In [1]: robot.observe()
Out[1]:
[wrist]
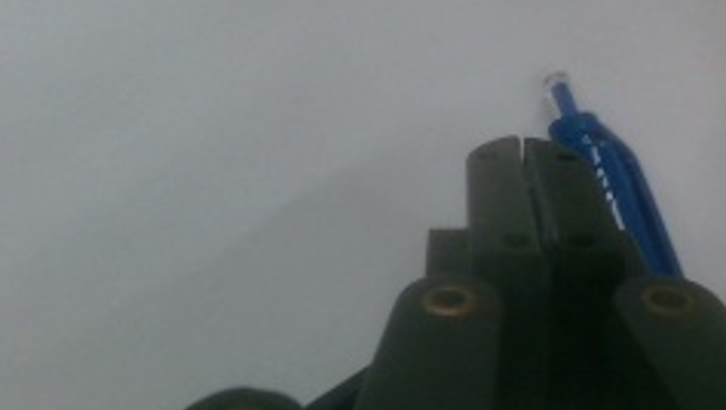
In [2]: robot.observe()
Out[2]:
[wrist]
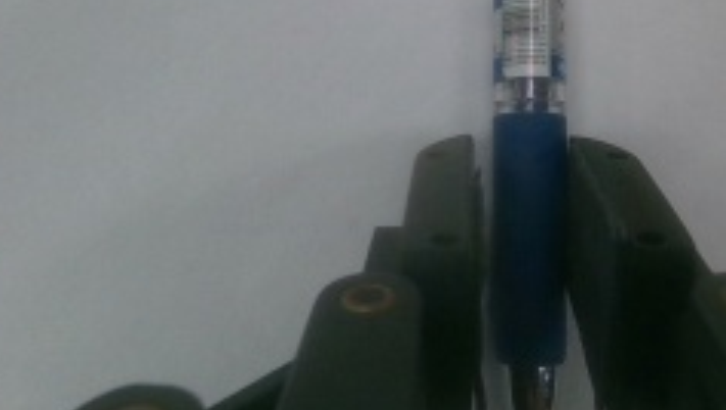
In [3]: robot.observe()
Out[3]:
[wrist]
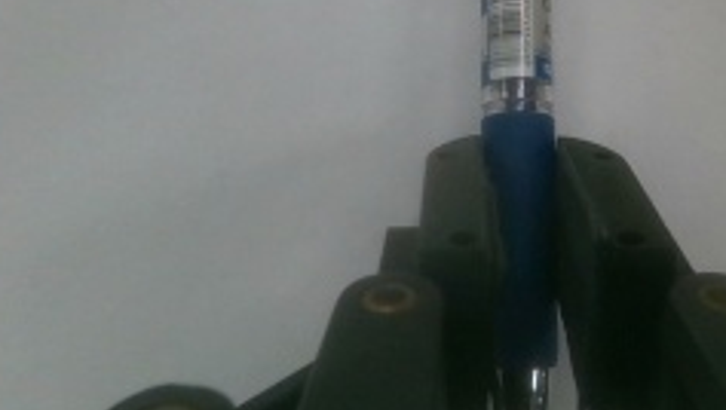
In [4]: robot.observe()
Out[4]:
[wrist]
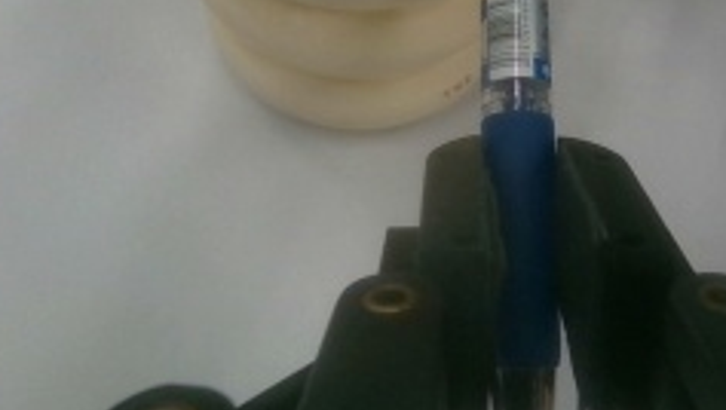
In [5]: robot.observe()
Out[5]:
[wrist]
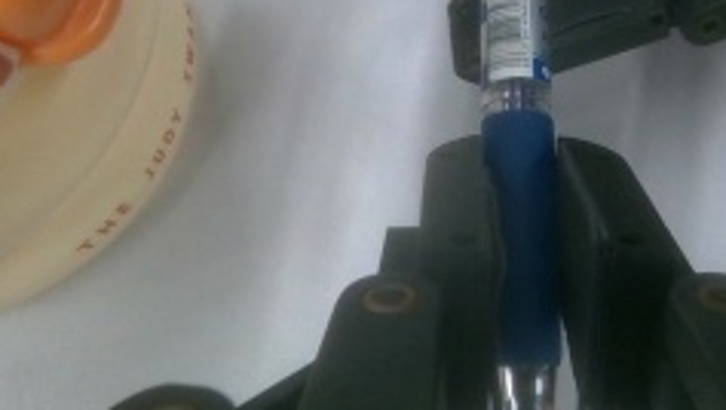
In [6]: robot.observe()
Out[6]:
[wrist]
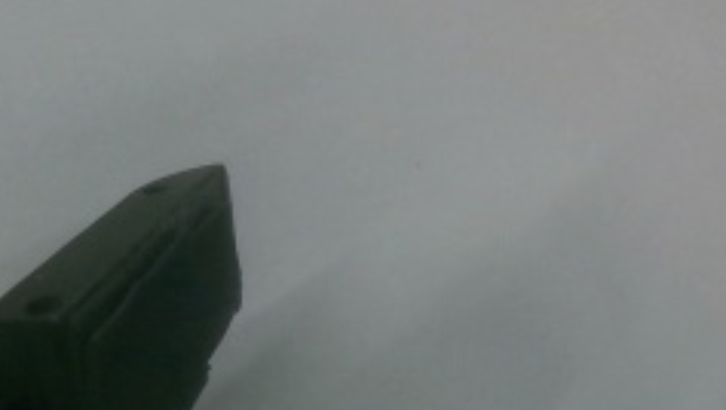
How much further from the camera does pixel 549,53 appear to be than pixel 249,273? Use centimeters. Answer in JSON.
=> {"answer_cm": 3.3}
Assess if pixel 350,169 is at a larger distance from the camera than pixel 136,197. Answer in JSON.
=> {"answer": true}
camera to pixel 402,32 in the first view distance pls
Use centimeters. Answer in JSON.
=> {"answer_cm": 14.7}
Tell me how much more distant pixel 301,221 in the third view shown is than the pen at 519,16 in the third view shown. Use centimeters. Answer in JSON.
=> {"answer_cm": 2.6}
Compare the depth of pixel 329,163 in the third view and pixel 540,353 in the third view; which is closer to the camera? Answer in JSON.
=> {"answer": "pixel 540,353 in the third view"}
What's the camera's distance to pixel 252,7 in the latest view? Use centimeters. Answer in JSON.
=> {"answer_cm": 15.9}
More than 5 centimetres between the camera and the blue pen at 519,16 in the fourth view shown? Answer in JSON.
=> {"answer": true}
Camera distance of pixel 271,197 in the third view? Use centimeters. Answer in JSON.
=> {"answer_cm": 11.8}
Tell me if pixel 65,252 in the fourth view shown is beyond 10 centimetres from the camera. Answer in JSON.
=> {"answer": true}
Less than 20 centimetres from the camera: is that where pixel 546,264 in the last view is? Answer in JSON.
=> {"answer": true}
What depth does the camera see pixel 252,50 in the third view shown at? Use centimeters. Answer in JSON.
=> {"answer_cm": 11.9}
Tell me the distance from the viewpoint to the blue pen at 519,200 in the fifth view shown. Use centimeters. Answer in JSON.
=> {"answer_cm": 8.5}
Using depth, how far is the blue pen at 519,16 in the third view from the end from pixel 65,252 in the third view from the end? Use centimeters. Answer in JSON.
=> {"answer_cm": 17.2}
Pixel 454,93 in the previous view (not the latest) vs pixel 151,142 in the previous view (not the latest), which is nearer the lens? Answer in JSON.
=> {"answer": "pixel 151,142 in the previous view (not the latest)"}
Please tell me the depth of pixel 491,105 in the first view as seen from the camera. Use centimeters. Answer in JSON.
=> {"answer_cm": 13.8}
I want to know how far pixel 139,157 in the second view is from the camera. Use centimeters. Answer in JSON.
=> {"answer_cm": 11.4}
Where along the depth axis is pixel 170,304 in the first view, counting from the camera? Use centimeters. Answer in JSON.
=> {"answer_cm": 12.8}
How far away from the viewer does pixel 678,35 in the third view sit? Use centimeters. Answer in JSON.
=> {"answer_cm": 11.9}
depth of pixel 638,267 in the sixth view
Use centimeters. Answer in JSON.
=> {"answer_cm": 13.2}
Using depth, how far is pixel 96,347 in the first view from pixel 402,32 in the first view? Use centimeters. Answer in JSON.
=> {"answer_cm": 8.7}
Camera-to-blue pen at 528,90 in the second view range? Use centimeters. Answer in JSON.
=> {"answer_cm": 8.7}
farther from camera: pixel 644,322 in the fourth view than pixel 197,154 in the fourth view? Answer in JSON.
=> {"answer": false}
